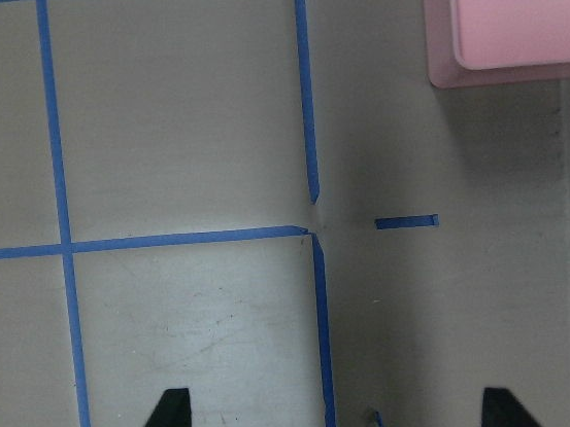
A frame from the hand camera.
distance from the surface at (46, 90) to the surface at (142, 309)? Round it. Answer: About 9 in apart.
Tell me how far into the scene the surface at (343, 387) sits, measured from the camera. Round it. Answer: 18 in or so.
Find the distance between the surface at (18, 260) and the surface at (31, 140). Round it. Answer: They're about 5 in apart.
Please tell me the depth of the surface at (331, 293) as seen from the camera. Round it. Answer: About 18 in.
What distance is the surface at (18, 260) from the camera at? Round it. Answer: Depth: 18 in.
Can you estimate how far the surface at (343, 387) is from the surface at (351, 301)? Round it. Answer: Estimated: 3 in.
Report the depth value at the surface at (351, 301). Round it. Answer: The surface at (351, 301) sits about 18 in away.
